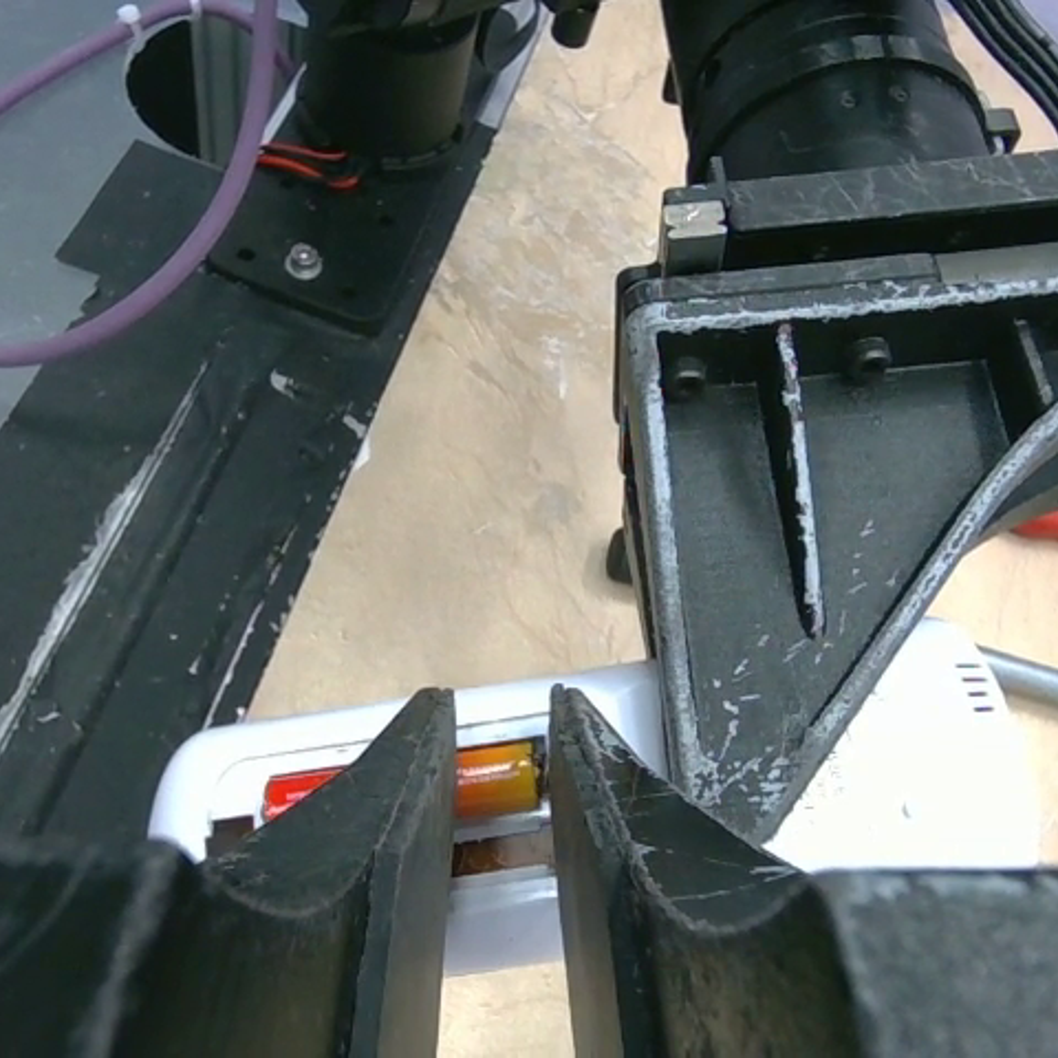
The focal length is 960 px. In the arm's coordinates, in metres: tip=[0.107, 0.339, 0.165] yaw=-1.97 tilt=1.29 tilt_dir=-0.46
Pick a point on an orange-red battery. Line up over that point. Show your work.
Orange-red battery: pixel (501, 770)
Spot straight below the gripper: (497, 719)
Error right in the picture: about 0.000 m
Error up in the picture: about -0.009 m
Picture right, in the arm's axes = (cos(yaw), sin(yaw)) = (cos(-1.97), sin(-1.97)) = (-0.389, -0.921)
Picture up, in the arm's axes = (-sin(yaw), cos(yaw)) = (0.921, -0.389)
Move = error right * picture right + error up * picture up = 0.000 * (-0.389, -0.921) + (-0.009) * (0.921, -0.389) = (-0.008, 0.004) m
New position = tip + move = (0.107, 0.339) + (-0.008, 0.004) = (0.099, 0.343) m
Length of the move = sqrt((-0.008)^2 + 0.004^2) = 0.009 m
Lined up before the move (within 0.02 m)? 0.009 < 0.02, so yes
